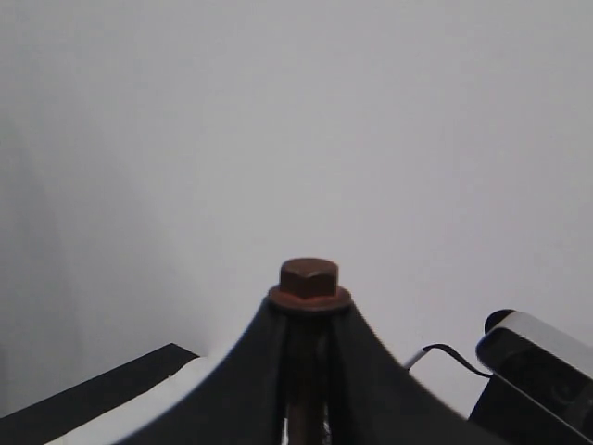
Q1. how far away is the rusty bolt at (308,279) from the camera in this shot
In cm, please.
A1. about 10 centimetres

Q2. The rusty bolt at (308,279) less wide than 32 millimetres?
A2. yes

